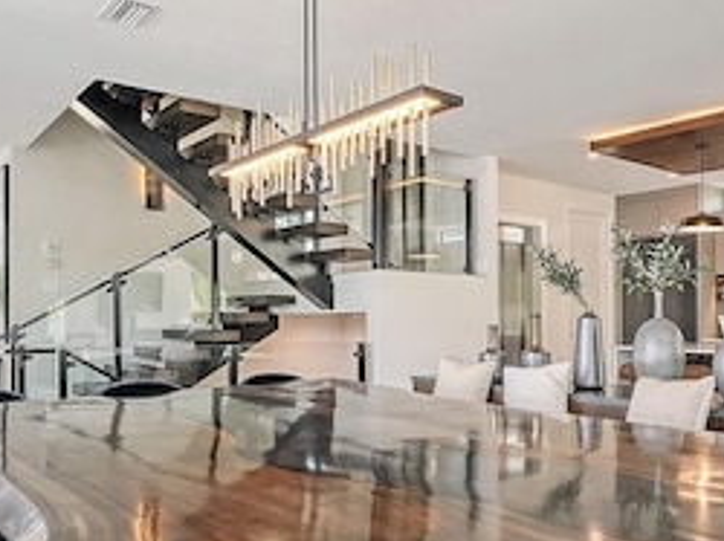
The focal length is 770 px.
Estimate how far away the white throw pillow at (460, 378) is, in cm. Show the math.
Opposite edges: (434, 381), (492, 381)
Real size ≈ 30.6 cm
Size in pixels = 492 − 434 = 58 px
Depth = focal length × real size ÷ size in pixels = 770 × 30.6 ÷ 58 = 406.2 cm
